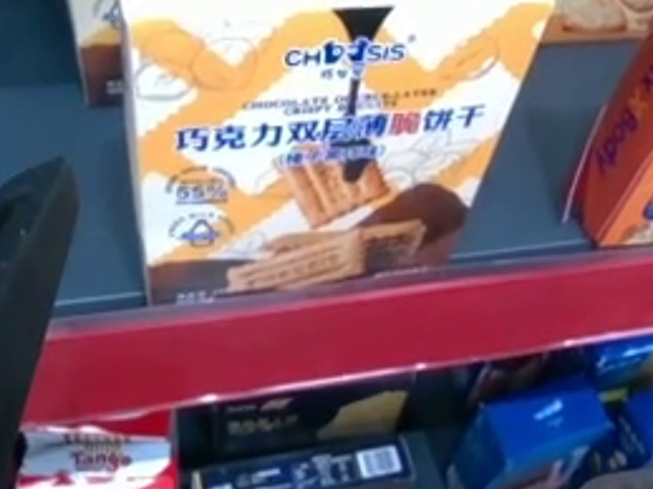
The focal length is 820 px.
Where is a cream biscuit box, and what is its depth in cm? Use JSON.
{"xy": [303, 97], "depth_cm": 23.4}
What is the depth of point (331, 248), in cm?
29.6
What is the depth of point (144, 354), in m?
0.307
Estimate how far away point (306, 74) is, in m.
0.229
